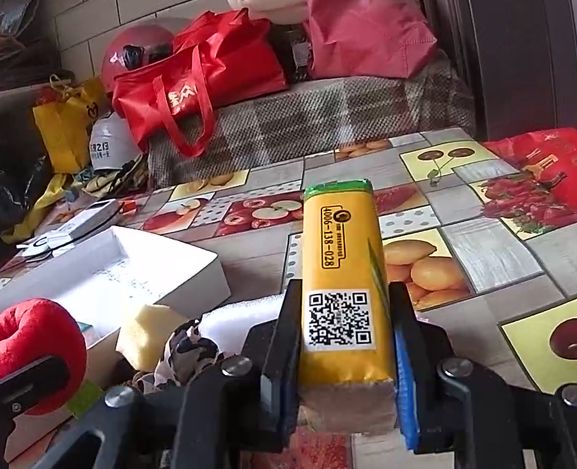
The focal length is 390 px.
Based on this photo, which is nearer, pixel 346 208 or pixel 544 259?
pixel 346 208

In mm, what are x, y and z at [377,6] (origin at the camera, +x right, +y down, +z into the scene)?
(156, -424, 634)

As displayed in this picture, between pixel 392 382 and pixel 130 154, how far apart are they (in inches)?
38.47

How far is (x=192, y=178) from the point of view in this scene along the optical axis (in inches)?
33.11

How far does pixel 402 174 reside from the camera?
493 millimetres

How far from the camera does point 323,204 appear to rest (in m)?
0.122

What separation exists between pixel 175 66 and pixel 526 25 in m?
0.725

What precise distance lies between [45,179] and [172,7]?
1.998 ft

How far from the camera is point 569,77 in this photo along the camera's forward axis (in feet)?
1.834

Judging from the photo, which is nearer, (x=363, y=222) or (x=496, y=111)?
(x=363, y=222)

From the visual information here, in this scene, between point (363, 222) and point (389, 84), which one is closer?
point (363, 222)

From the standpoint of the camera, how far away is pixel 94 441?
0.207ft

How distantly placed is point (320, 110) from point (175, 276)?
48.4 cm

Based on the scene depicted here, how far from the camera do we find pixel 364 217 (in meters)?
0.115

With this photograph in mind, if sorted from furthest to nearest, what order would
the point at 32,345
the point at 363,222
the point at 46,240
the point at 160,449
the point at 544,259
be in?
the point at 46,240, the point at 544,259, the point at 32,345, the point at 363,222, the point at 160,449

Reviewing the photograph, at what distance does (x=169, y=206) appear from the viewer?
645mm

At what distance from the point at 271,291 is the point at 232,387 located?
0.259m

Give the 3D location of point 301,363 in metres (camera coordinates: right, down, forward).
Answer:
(0.002, 0.032, 0.093)

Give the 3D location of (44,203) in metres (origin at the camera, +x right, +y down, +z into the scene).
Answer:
(-0.689, -0.064, 0.953)

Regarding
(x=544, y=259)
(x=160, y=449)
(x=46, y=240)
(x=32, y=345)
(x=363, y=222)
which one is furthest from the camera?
(x=46, y=240)

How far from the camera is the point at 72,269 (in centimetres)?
43.7

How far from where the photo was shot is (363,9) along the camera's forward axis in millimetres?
644

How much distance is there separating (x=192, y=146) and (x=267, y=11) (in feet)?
1.111
